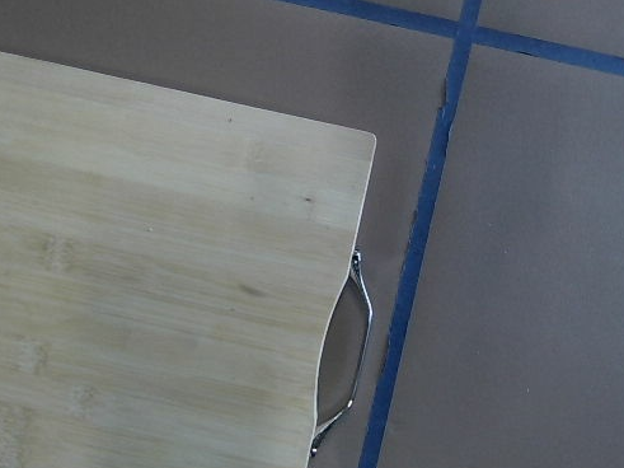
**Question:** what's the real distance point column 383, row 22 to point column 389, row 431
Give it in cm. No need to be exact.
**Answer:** 23

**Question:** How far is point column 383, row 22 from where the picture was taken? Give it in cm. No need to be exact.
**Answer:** 34

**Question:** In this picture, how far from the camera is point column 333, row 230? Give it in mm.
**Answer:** 325

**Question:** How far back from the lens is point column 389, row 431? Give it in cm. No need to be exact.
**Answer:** 33

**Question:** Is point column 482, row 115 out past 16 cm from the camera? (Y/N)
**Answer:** Y.

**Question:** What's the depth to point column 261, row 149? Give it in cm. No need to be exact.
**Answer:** 33

